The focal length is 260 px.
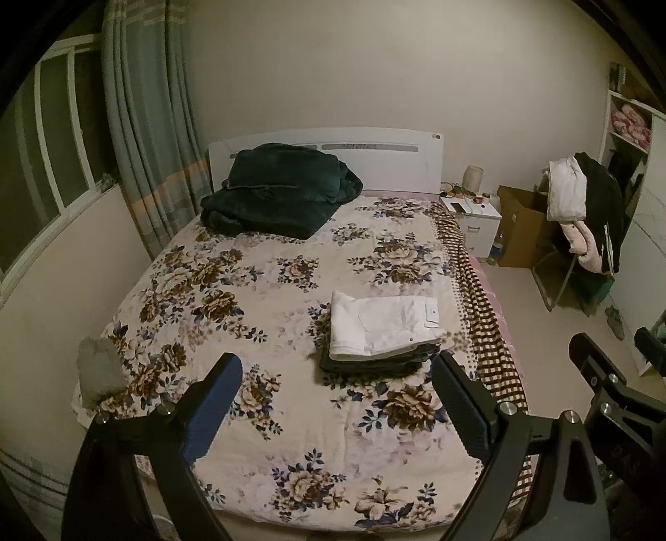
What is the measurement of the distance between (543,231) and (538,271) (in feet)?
1.354

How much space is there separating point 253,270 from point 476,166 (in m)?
1.823

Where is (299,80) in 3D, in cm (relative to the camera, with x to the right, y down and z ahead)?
(-26.1, -141.8, 135.2)

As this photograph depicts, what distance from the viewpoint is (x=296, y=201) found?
1.336 metres

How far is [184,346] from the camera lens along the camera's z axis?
790 mm

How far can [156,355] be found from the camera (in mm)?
749

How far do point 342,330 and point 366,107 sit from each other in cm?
159.4

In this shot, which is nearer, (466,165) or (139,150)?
(139,150)

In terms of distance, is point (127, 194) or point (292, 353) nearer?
point (292, 353)

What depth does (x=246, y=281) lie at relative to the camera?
1043 millimetres

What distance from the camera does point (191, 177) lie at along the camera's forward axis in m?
1.607

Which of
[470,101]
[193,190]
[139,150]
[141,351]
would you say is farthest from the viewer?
[193,190]

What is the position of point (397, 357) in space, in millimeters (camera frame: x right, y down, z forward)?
(163, 200, 656)

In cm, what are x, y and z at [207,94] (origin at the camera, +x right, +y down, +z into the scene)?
(-99.6, -145.5, 137.1)

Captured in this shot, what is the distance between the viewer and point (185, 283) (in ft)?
3.385

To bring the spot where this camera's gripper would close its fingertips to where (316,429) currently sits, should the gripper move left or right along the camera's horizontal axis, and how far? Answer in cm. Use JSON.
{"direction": "left", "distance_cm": 5.3}

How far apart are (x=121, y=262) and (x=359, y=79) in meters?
1.949

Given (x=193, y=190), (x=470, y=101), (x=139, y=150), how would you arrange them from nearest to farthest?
(x=139, y=150) < (x=470, y=101) < (x=193, y=190)

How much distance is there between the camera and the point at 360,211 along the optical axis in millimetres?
1509

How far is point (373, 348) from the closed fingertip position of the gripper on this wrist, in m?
0.517

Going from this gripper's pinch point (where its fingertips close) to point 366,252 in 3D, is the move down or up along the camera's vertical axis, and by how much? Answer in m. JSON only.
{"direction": "up", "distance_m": 0.179}

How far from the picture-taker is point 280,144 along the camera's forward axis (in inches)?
62.38

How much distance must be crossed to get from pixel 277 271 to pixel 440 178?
141.9 centimetres

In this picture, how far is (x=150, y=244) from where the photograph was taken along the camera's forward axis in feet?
4.305

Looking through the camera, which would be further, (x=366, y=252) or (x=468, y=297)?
(x=366, y=252)

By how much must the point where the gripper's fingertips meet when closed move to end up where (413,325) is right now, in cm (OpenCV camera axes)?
(20.4, 7.7, 51.9)

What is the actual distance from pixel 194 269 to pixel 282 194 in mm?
622
